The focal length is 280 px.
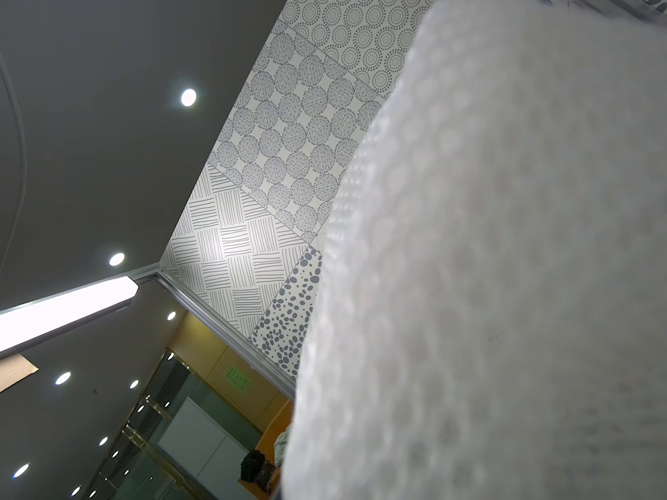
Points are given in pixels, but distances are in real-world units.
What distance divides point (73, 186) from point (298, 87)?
63.25 inches

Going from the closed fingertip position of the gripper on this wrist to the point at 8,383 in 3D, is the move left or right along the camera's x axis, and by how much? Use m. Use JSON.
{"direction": "left", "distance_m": 0.514}

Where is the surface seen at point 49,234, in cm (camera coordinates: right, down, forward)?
(-158.9, -8.1, 153.2)

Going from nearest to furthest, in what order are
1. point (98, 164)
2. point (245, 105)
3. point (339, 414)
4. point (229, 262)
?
point (339, 414) → point (245, 105) → point (229, 262) → point (98, 164)

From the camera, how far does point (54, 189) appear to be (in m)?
1.43

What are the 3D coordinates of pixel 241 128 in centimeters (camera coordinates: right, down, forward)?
(-22.7, -28.2, 68.4)

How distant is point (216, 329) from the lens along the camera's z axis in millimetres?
781

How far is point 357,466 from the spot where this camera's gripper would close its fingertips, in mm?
41

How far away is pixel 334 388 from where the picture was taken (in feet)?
0.21

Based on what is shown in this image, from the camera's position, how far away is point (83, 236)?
67.63 inches

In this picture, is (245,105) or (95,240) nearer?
(245,105)

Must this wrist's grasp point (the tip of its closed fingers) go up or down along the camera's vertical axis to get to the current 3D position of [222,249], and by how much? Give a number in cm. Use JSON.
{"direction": "up", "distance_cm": 5.1}

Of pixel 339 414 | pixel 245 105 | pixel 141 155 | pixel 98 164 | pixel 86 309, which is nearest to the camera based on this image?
pixel 339 414

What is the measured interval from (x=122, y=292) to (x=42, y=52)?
1.21m

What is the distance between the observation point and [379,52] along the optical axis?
60.0cm

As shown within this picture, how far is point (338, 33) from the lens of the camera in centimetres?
60.9

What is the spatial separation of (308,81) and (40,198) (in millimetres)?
1630

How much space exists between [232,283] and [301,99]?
47.5 centimetres

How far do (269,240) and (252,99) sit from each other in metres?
0.32

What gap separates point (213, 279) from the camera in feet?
2.56

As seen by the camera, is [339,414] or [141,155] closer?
[339,414]

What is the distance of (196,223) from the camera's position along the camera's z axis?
0.76 meters

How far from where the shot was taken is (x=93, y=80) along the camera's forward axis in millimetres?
1322

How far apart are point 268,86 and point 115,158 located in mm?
1525

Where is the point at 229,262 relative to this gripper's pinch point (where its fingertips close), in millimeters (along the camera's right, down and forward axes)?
(-281, -18, 661)

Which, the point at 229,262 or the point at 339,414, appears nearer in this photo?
the point at 339,414

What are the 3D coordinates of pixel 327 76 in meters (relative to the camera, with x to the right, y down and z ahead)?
(-0.013, -0.367, 0.626)
